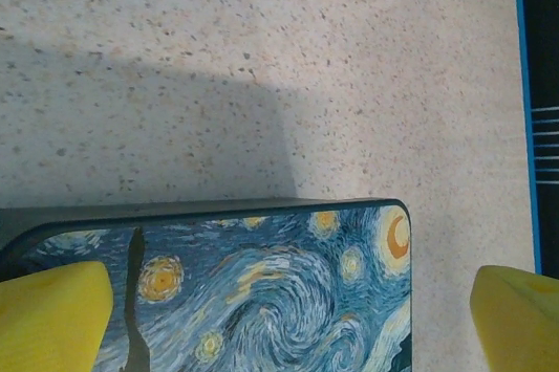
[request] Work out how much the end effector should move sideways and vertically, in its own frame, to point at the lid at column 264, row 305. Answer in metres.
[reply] left by 0.008 m / down by 0.038 m
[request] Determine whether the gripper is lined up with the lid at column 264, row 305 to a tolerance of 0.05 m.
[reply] yep
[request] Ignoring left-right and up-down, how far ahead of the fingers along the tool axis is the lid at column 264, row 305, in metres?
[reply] 0.027 m
